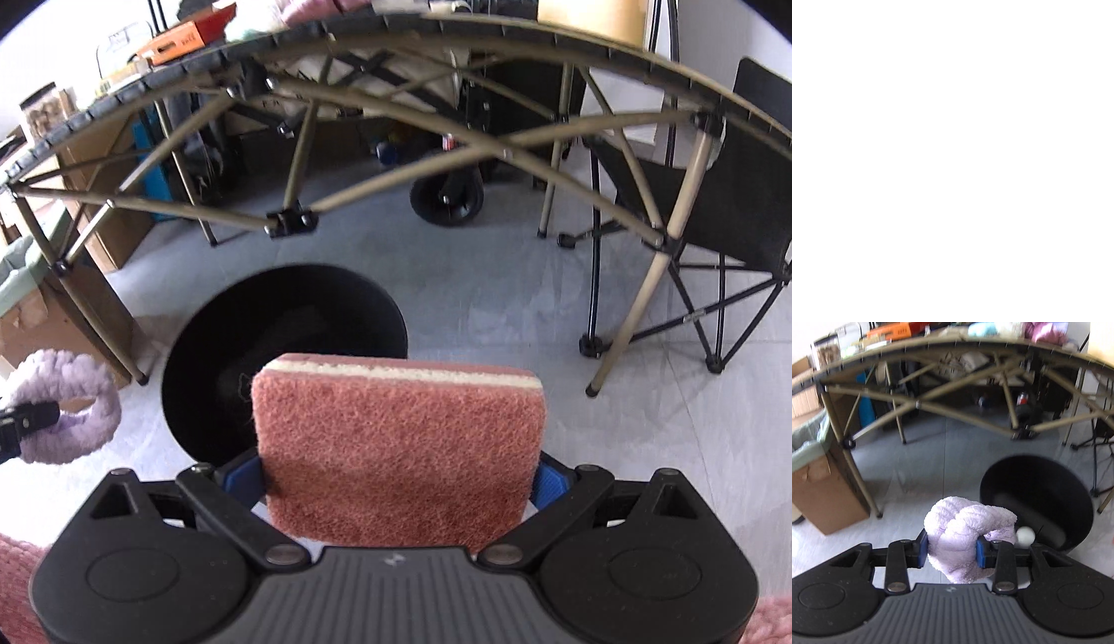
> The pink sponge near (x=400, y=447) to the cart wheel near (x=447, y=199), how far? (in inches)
~29.6 inches
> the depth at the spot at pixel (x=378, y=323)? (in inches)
Its depth is about 13.6 inches.
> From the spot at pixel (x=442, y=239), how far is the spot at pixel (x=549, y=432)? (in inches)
19.0 inches
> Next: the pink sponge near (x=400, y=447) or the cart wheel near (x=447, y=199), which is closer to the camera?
The pink sponge is closer.
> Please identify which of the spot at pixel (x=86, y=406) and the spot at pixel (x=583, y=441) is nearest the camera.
the spot at pixel (x=583, y=441)
